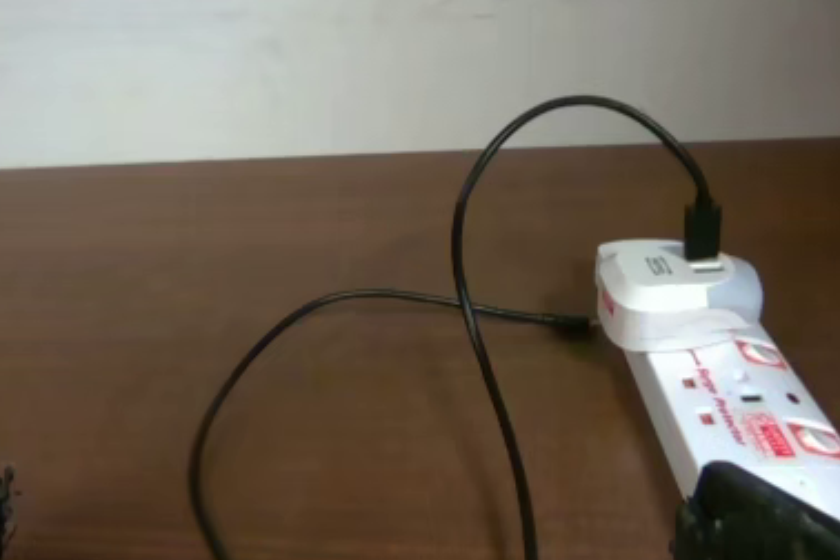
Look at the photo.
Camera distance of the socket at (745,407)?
11.9 inches

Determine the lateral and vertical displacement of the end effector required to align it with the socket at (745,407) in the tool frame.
right: 6.5 inches, down: 4.9 inches

